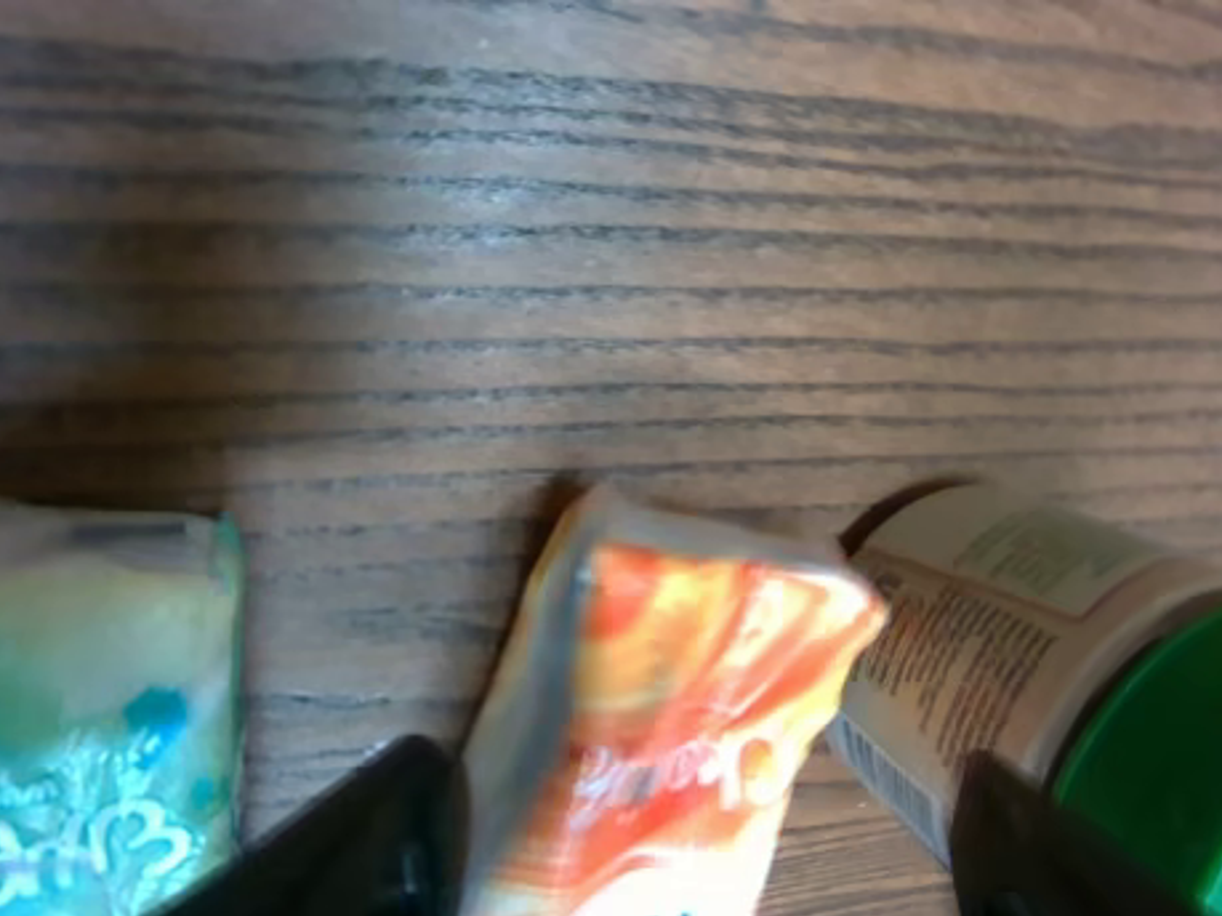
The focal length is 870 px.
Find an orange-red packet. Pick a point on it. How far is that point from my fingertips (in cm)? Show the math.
Where the fingertips would meet: pixel (691, 787), depth ≈ 9.5 cm
Orange-red packet: pixel (693, 627), depth ≈ 12.5 cm
Ahead = object depth − fingertip depth = 12.5 − 9.5 = 3.0 cm
Right of the fingertips ≈ 0.0 cm
Down from the fingertips ≈ -1.3 cm
Distance = √(ahead² + right² + down²) = √(3.0² + 0.0² + (-1.3)²) = 3.3 cm
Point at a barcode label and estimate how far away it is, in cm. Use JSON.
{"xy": [877, 770], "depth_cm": 14.8}
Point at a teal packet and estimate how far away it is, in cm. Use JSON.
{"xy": [43, 621], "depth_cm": 9.1}
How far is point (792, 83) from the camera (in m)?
0.139
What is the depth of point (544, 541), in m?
0.143
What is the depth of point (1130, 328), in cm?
18.4
